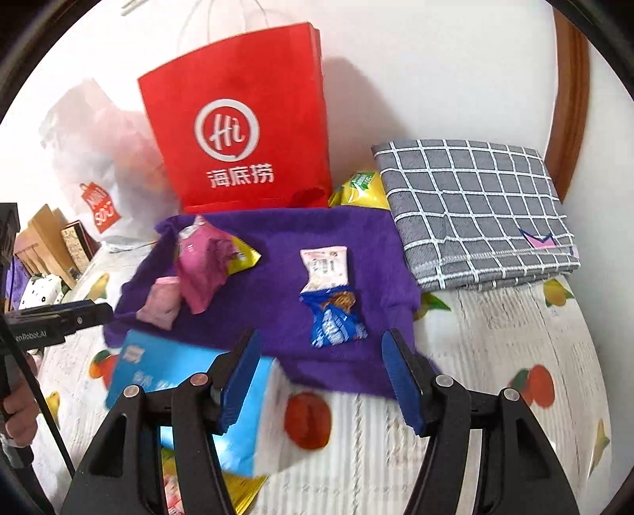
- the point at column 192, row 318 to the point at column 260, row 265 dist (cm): 10
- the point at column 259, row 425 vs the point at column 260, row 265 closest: point at column 259, row 425
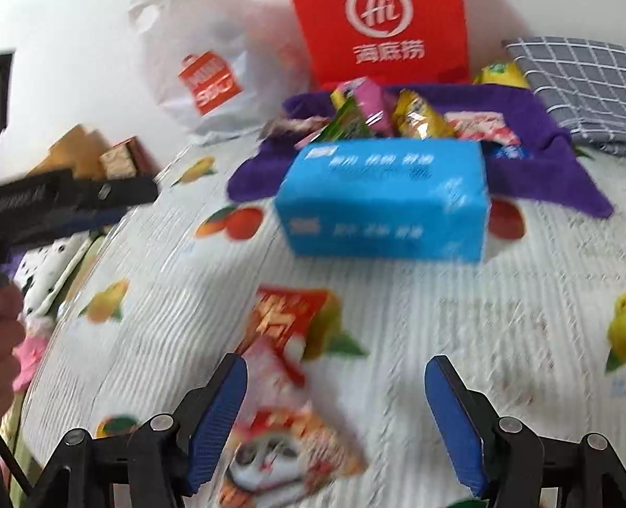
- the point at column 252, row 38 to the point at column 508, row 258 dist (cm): 42
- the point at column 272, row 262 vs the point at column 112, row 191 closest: point at column 112, row 191
